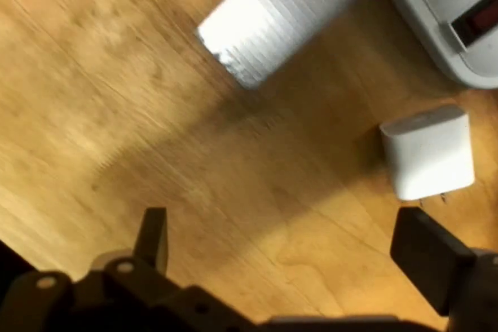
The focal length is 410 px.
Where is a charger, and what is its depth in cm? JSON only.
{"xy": [427, 138], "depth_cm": 22.0}
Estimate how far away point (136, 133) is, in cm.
26.3
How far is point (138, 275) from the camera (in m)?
0.109
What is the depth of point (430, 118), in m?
0.227
